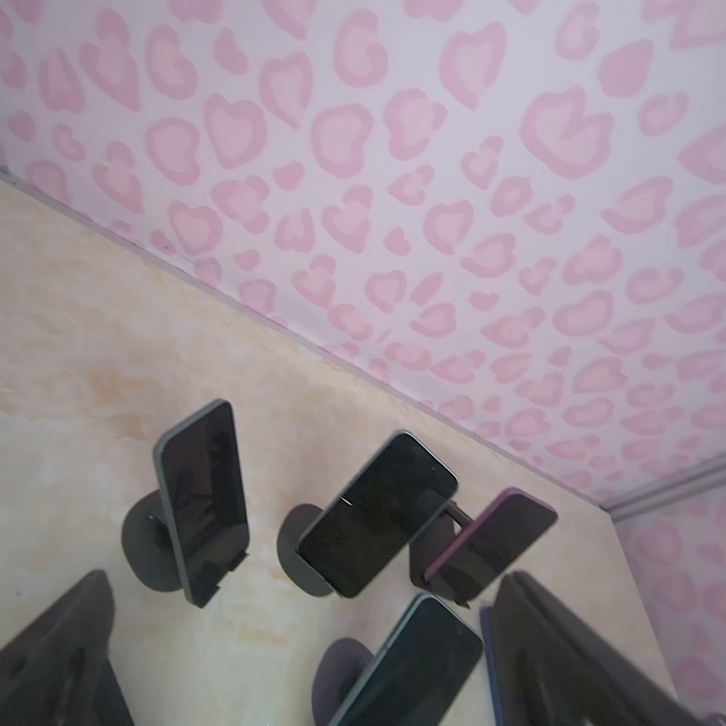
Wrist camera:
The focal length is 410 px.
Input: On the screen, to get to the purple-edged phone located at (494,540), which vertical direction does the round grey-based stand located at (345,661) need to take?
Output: Up.
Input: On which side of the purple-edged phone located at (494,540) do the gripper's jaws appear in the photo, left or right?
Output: Left.
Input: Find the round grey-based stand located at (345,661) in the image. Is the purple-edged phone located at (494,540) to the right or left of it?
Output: Right.
